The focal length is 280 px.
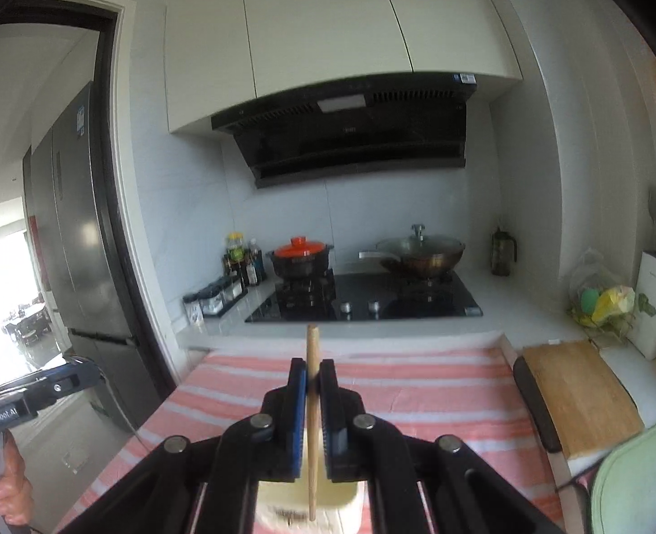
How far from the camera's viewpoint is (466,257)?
3.665 ft

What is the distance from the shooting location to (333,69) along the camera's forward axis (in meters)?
0.687

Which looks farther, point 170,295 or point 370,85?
point 170,295

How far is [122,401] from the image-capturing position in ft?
3.364

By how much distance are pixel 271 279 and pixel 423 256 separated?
74.9cm

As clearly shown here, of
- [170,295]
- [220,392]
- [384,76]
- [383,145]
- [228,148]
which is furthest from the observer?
[228,148]

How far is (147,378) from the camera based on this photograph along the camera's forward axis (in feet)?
2.864

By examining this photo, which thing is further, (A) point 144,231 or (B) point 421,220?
(B) point 421,220

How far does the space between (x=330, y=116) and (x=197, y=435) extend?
1034 mm

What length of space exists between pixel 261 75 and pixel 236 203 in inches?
26.44

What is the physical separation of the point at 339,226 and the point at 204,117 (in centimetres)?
71.9

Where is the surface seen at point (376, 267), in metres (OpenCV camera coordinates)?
(0.216, 0.003, 1.218)

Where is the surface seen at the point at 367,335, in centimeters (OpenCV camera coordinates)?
(10.4, 17.8, 70.4)

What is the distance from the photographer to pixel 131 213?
0.676 m

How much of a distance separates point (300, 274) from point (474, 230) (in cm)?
76.6

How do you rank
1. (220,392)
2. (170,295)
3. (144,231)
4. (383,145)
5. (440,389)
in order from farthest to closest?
(383,145) > (170,295) > (144,231) > (220,392) > (440,389)

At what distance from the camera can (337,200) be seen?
1.184m

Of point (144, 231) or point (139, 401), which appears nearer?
point (144, 231)

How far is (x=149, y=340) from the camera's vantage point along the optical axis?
2.589ft

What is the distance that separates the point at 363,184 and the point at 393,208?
0.533ft

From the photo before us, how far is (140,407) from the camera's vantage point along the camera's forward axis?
975 mm

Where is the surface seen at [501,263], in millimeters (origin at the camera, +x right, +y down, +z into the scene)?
(712, -30, 980)

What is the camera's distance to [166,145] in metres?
0.830
